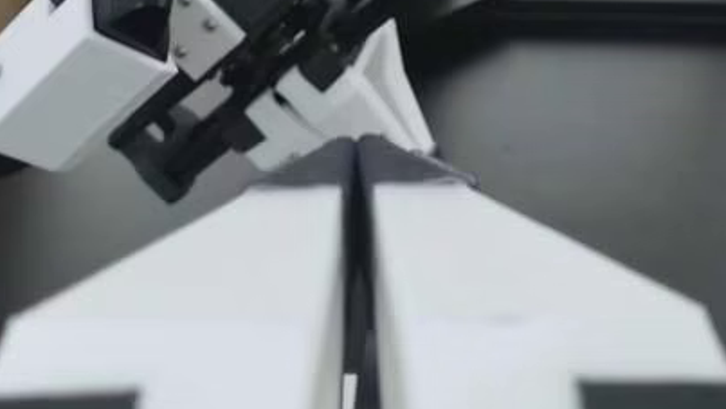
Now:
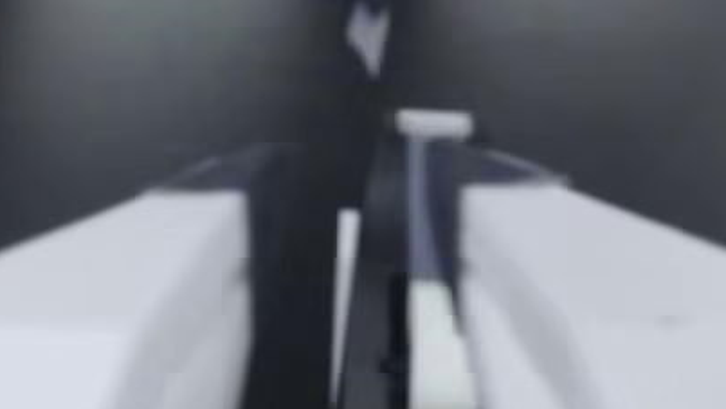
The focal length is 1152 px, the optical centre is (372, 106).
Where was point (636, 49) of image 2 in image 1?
[614, 223]
